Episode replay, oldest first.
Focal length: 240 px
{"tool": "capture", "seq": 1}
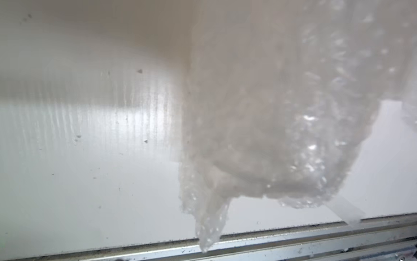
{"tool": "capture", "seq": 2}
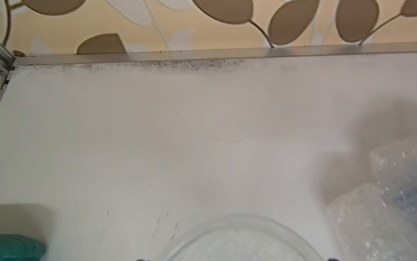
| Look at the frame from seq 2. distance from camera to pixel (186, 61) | 17 in |
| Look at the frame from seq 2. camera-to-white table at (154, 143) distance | 15 in |
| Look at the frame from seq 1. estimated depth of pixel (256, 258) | 10 in |
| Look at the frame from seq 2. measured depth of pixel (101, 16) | 16 in |
